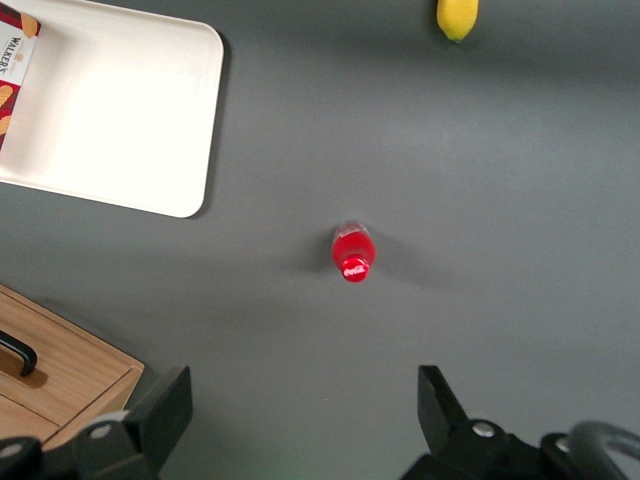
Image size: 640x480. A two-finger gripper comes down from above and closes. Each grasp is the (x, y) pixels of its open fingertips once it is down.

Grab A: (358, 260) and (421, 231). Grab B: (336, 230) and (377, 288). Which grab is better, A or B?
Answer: B

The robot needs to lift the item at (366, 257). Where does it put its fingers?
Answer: [[328, 260], [380, 252]]

